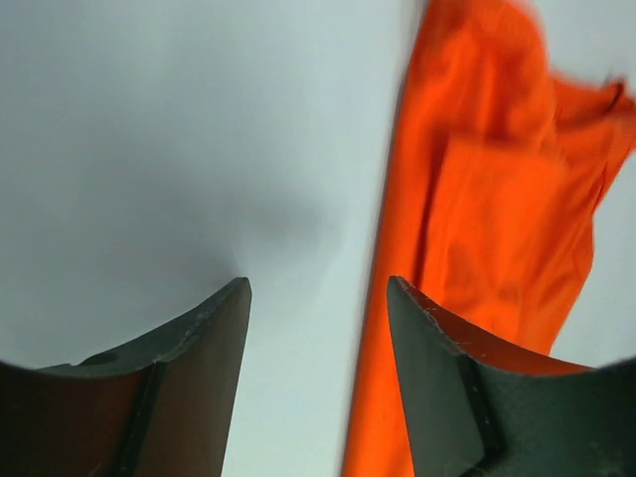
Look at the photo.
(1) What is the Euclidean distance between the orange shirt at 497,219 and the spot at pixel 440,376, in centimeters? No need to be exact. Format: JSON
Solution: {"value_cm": 14}
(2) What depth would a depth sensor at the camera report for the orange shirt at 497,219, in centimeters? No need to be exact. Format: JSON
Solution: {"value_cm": 20}
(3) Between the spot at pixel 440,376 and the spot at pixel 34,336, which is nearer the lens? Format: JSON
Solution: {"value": "spot at pixel 440,376"}
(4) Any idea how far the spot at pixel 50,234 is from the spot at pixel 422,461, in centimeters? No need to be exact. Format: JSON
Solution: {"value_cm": 13}
